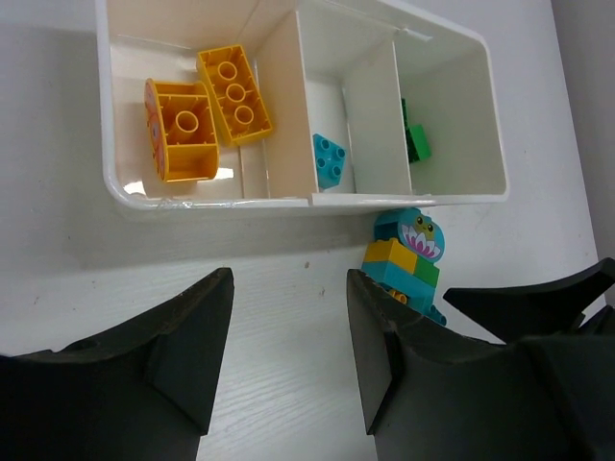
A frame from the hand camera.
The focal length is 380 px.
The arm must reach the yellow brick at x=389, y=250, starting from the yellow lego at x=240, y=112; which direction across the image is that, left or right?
right
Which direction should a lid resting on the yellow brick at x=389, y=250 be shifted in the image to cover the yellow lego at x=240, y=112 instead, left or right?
left
